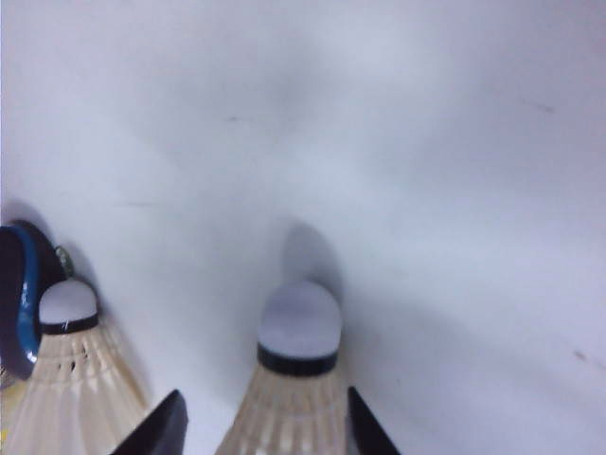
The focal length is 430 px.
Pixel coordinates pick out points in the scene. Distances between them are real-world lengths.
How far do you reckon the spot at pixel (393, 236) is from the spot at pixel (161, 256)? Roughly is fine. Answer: 11 cm.
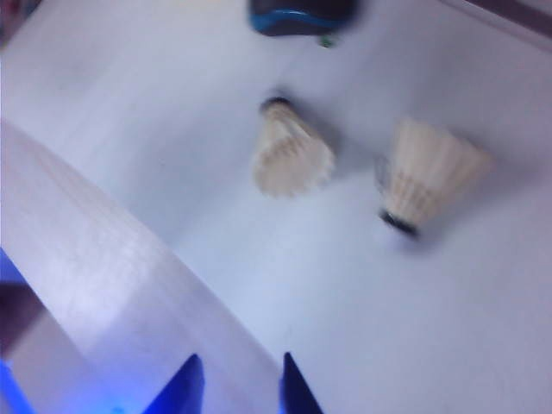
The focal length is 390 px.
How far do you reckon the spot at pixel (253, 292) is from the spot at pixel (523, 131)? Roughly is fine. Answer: 23 cm.
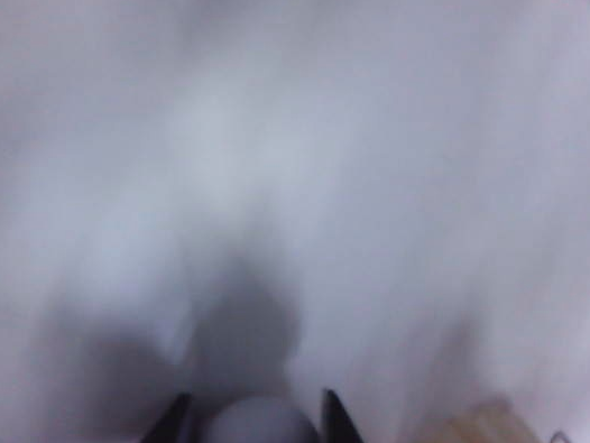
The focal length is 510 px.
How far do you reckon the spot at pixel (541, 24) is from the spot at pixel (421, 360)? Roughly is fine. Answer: 9 cm.
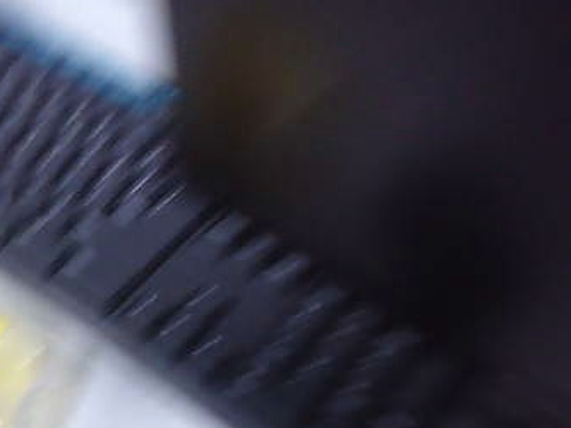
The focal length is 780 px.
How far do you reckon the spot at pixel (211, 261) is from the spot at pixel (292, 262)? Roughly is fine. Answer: 4 cm.
